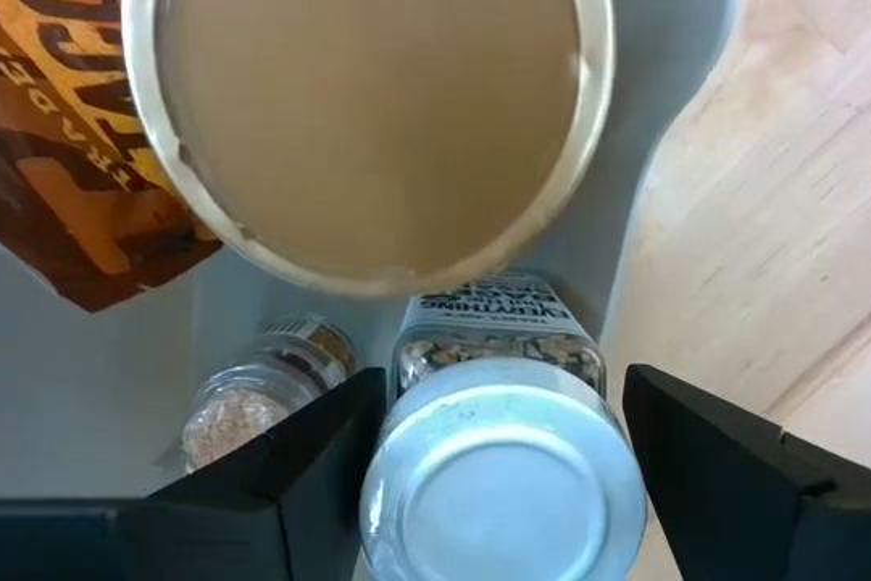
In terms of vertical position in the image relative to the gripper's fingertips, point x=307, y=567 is further down.
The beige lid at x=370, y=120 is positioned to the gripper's left.
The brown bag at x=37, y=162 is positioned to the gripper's left.
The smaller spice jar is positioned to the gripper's left.
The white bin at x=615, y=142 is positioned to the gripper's right.
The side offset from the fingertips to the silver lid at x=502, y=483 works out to 0.4 centimeters to the left.
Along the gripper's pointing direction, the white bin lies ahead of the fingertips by 8.3 centimeters.
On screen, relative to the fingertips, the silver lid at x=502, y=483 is lower.
